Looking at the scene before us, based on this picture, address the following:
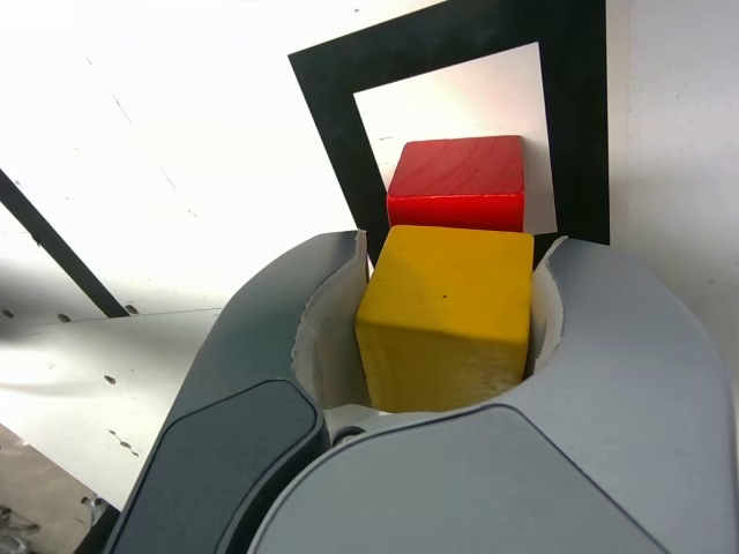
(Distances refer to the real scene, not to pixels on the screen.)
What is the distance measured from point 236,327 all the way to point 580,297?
64 mm

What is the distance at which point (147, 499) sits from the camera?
0.201ft

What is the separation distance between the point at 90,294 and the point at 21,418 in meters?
0.28

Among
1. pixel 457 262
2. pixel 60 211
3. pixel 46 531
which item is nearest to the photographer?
pixel 457 262

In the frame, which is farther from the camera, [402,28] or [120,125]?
[120,125]

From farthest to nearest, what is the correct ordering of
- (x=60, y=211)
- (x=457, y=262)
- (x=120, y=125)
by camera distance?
1. (x=60, y=211)
2. (x=120, y=125)
3. (x=457, y=262)

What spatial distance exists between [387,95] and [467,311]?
89 mm

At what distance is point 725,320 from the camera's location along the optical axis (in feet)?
0.60

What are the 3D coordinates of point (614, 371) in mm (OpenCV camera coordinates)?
(36, 14, 66)

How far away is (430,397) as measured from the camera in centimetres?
11.5

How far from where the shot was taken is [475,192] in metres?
0.13

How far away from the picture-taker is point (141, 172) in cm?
20.3

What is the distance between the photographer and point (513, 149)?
147 mm

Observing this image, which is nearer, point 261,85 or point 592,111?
point 592,111

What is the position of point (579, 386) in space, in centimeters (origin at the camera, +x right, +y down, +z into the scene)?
(3.0, 1.5, 6.4)

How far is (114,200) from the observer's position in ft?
0.71

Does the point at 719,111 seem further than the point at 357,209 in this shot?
No

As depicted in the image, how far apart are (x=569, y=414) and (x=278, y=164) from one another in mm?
153

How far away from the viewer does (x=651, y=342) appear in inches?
2.74

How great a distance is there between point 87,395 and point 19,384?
75 millimetres

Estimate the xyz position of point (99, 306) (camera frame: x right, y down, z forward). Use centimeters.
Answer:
(-16.7, 1.8, 28.1)

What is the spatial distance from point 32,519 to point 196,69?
4931 millimetres

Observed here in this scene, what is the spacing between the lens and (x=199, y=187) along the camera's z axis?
20.1cm
